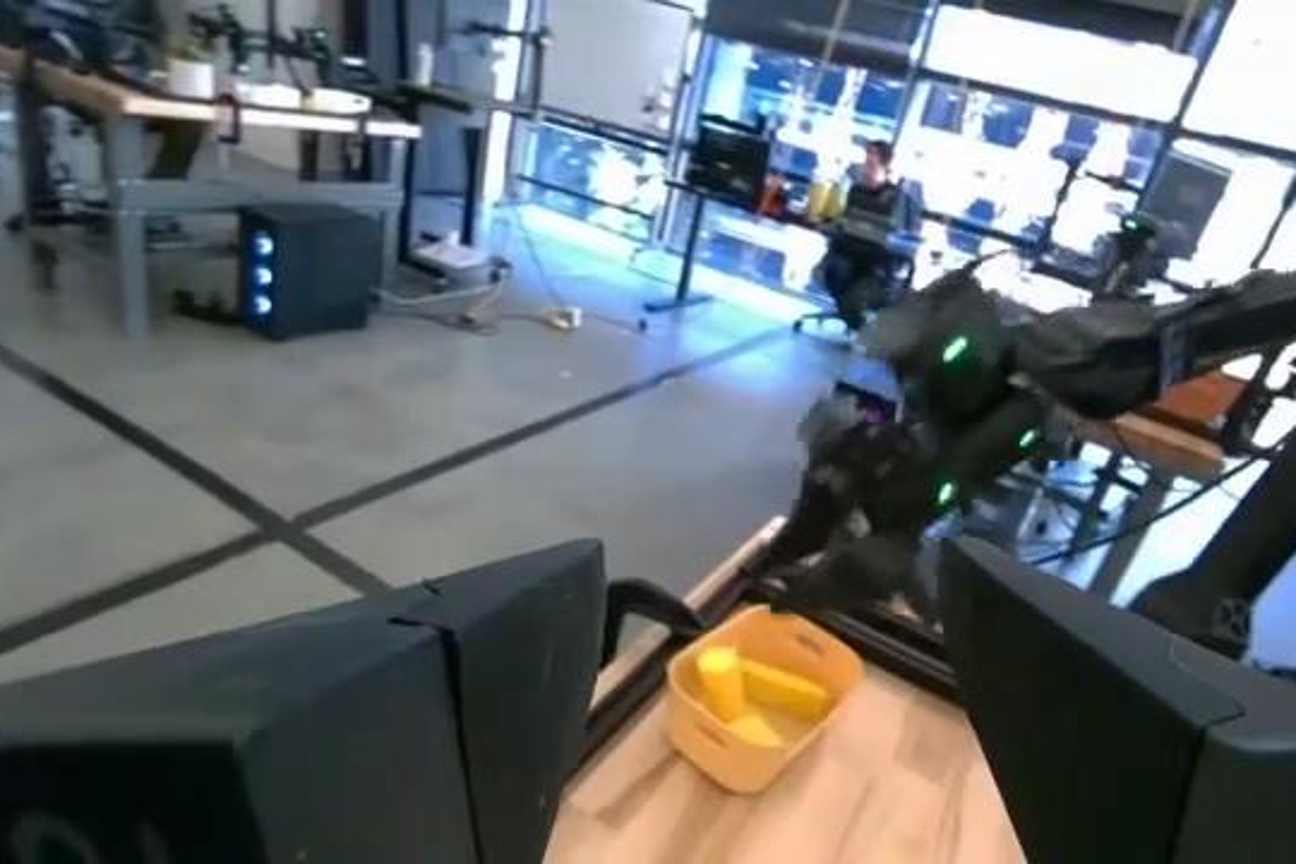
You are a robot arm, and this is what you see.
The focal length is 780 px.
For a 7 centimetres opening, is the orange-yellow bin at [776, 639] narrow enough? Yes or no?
No.

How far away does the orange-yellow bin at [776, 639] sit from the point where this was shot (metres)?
I'd say 0.658 metres.

